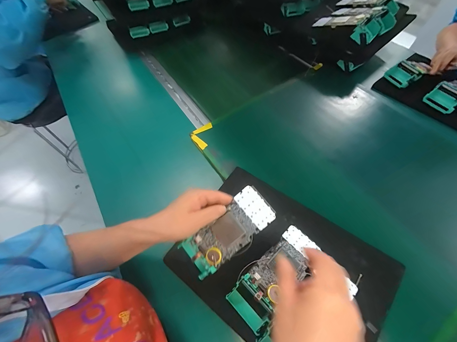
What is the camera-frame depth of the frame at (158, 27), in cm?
79.1
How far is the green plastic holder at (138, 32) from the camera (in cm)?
77.5
